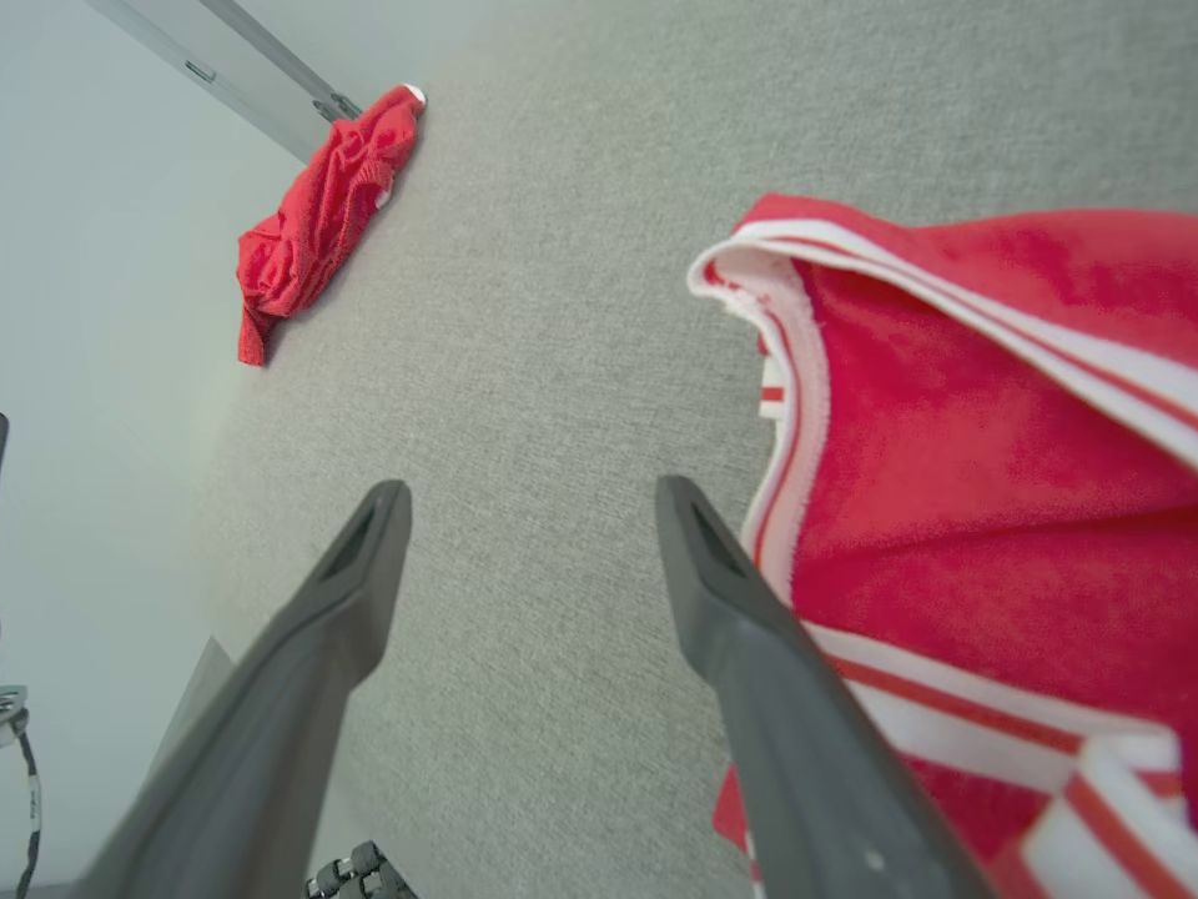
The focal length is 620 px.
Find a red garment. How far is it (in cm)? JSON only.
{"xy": [295, 247], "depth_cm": 40.9}
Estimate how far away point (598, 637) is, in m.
0.201
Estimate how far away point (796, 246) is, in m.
0.122
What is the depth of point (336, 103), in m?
1.126
